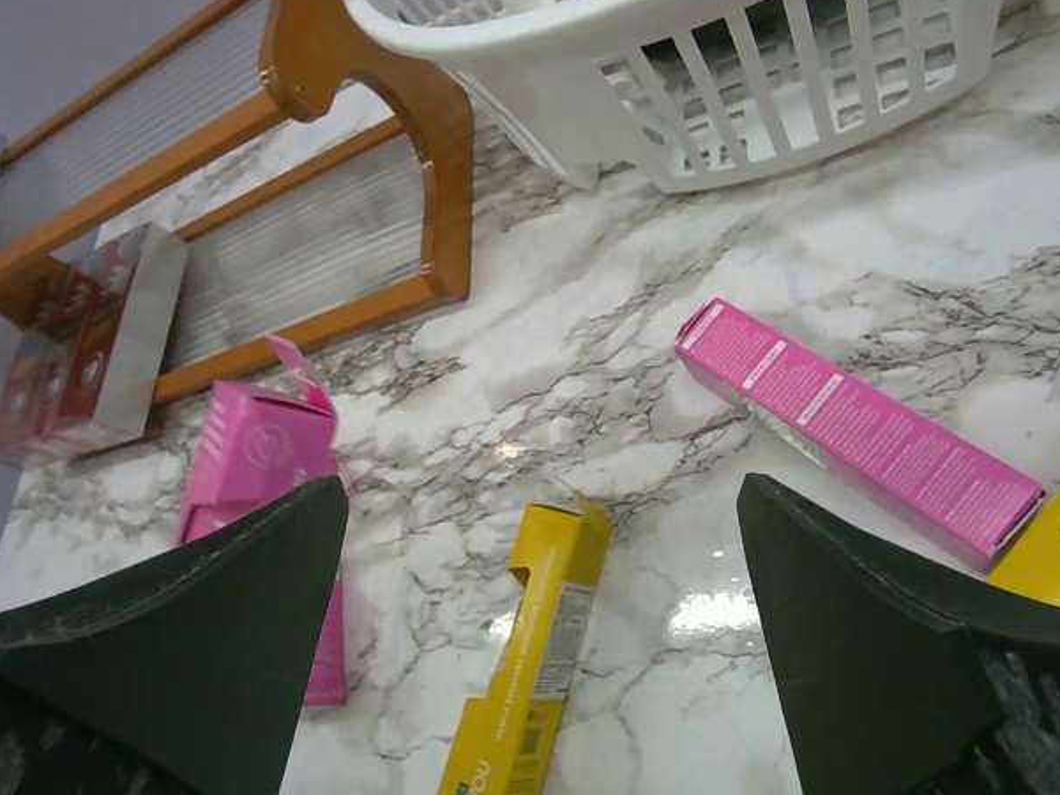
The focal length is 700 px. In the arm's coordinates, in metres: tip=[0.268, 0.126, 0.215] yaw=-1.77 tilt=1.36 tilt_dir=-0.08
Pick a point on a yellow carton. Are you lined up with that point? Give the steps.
Yellow carton: pixel (509, 726)
Where the gripper would land if it went straight down: (769, 620)
Offset right in the image ≈ -0.113 m
Offset up in the image ≈ -0.041 m
Image right, in the arm's axes = (cos(yaw), sin(yaw)) = (cos(-1.77), sin(-1.77)) = (-0.198, -0.980)
Image up, in the arm's axes = (-sin(yaw), cos(yaw)) = (0.980, -0.198)
Move = offset right · image right + offset up · image up = -0.113 · (-0.198, -0.980) + (-0.041) · (0.980, -0.198) = (-0.018, 0.119) m
Goal = tip + move = (0.268, 0.126) + (-0.018, 0.119) = (0.250, 0.245) m
Distance to move = √((-0.018)² + 0.119²) = 0.120 m
Lined up (within 0.02 m)? 0.120 ≥ 0.02, so no
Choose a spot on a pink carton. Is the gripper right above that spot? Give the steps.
Pink carton: pixel (963, 497)
Where the gripper would land if it went straight down: (769, 620)
Offset right in the image ≈ 0.085 m
Offset up in the image ≈ 0.032 m
Image right, in the arm's axes = (cos(yaw), sin(yaw)) = (cos(-1.77), sin(-1.77)) = (-0.198, -0.980)
Image up, in the arm's axes = (-sin(yaw), cos(yaw)) = (0.980, -0.198)
Move = offset right · image right + offset up · image up = 0.085 · (-0.198, -0.980) + 0.032 · (0.980, -0.198) = (0.015, -0.090) m
Goal = tip + move = (0.268, 0.126) + (0.015, -0.090) = (0.283, 0.036) m
Distance to move = √(0.015² + (-0.090)²) = 0.091 m
Lined up (within 0.02 m)? 0.091 ≥ 0.02, so no
